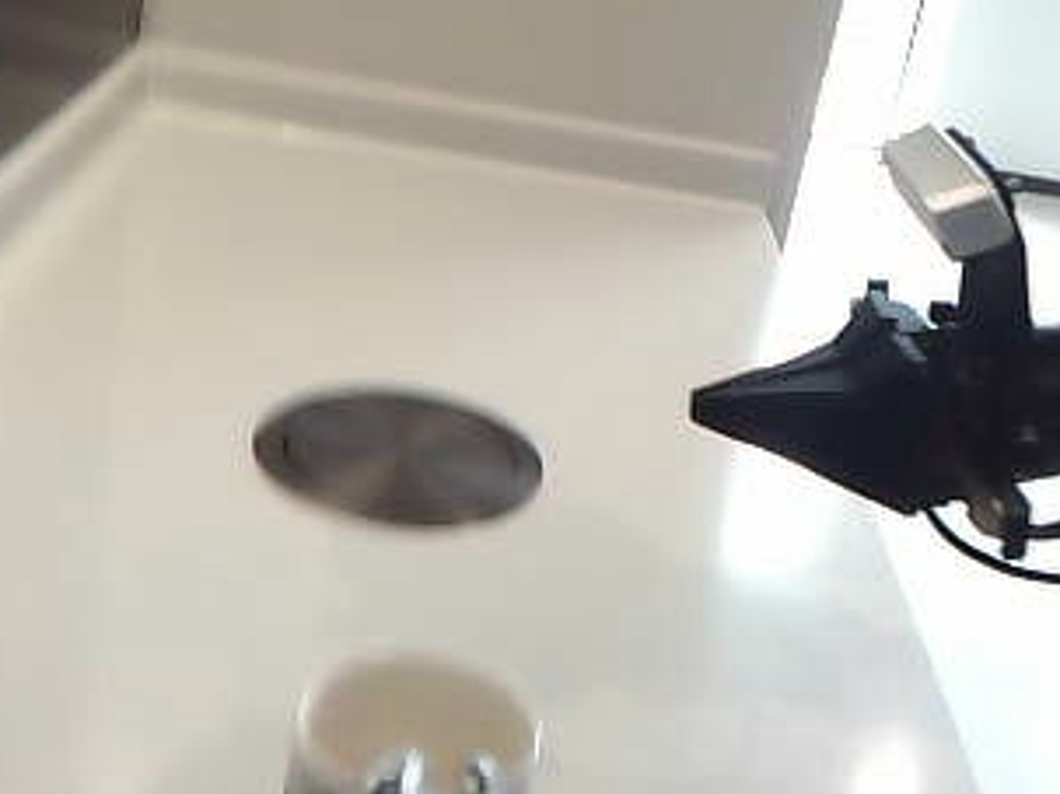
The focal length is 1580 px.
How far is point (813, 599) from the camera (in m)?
0.85
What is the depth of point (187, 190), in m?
1.27
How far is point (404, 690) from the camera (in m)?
0.60
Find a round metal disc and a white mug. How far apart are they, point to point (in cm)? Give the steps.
Round metal disc: pixel (411, 459), depth ~ 91.4 cm
White mug: pixel (379, 704), depth ~ 59.1 cm
Gap in the image plane ~ 4.4 cm
Depth gap = 91.4 - 59.1 = 32.3 cm
Total distance = sqrt(gap in the image plane**2 + depth gap**2) = sqrt(4.4**2 + 32.3**2) = 32.6 cm
